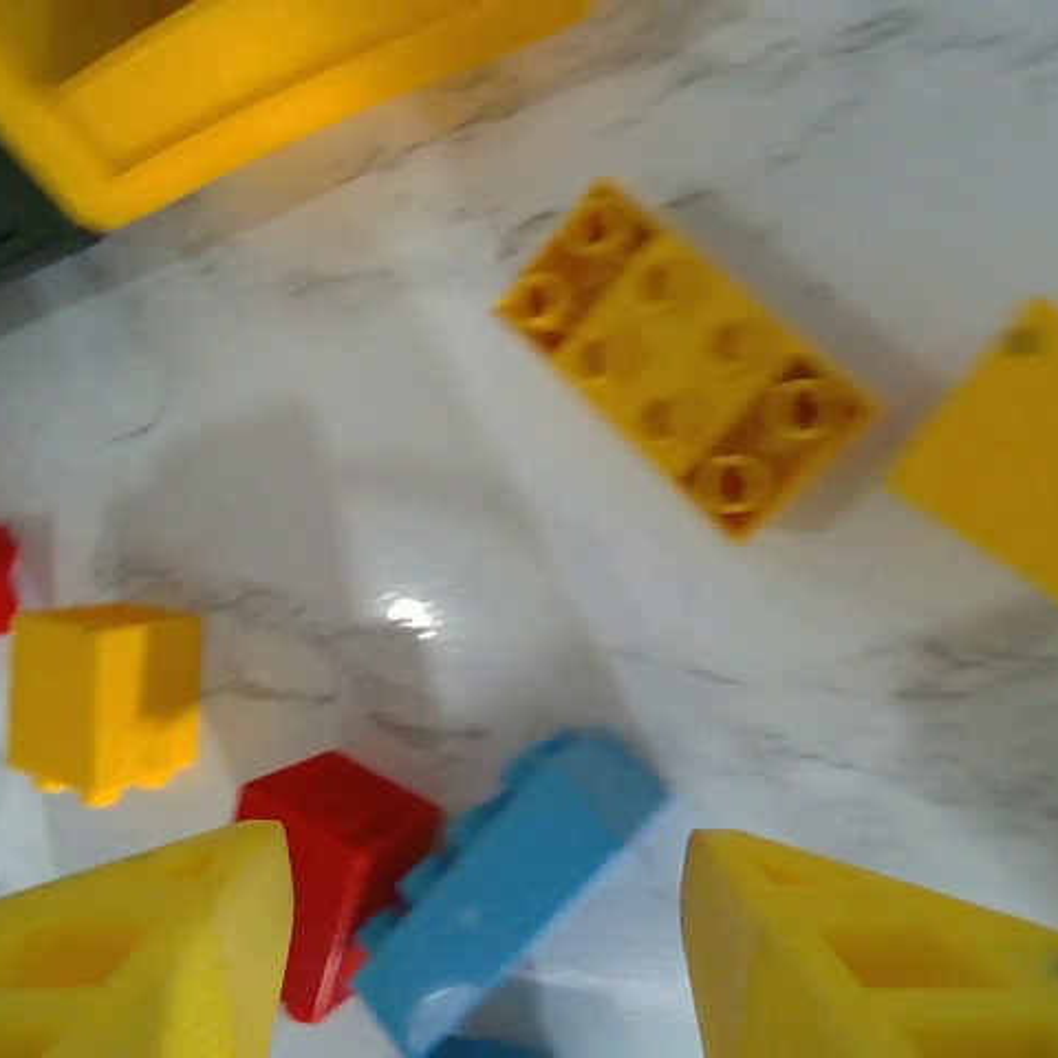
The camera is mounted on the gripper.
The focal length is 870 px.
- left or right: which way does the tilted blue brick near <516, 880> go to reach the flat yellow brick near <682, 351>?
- right
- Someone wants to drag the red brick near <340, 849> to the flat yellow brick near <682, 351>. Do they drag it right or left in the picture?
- right
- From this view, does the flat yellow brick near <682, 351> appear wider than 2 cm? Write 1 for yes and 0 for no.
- 1
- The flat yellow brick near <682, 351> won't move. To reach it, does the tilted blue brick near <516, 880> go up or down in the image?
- up
